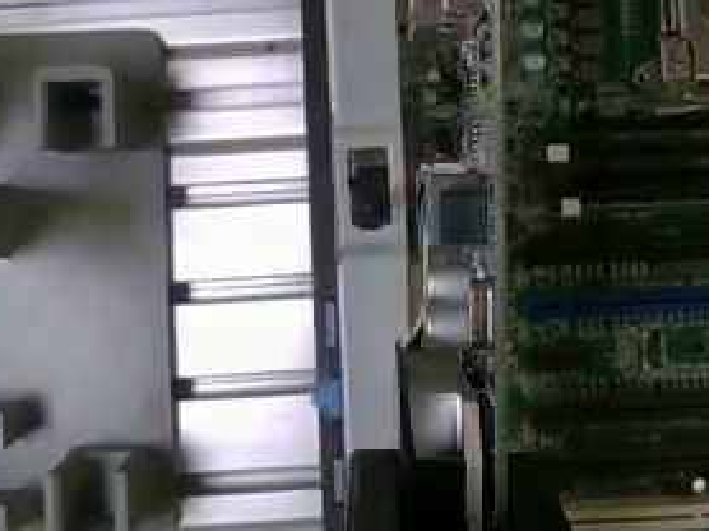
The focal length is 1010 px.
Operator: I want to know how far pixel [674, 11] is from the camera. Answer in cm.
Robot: ~38.3 centimeters
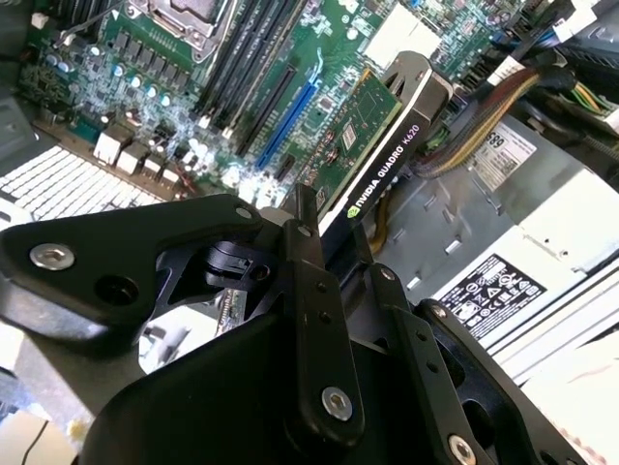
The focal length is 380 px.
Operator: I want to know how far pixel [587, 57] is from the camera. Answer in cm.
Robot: ~25.9 centimeters
